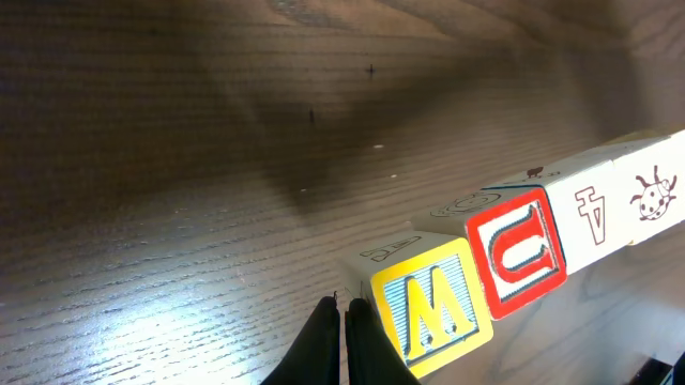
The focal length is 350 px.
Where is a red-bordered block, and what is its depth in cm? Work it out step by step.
Location: (512, 230)
Opposite edges: (503, 202), (532, 300)
Size in the image = √((532 − 503)² + (300 − 202)²) = 102 px
Real size ≈ 3.0 cm
Distance = focal length × real size ÷ size in the image = 350 × 3.0 ÷ 102 = 10.3 cm
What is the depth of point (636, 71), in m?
0.345
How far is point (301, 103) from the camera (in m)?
0.148
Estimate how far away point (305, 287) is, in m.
0.159
